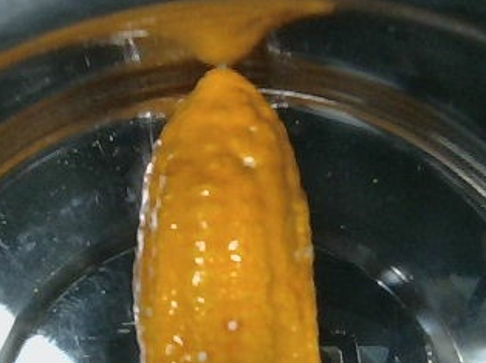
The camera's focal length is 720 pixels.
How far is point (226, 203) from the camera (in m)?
0.151
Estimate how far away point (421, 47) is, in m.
0.136
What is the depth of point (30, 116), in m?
0.165
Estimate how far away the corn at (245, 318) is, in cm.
16.3
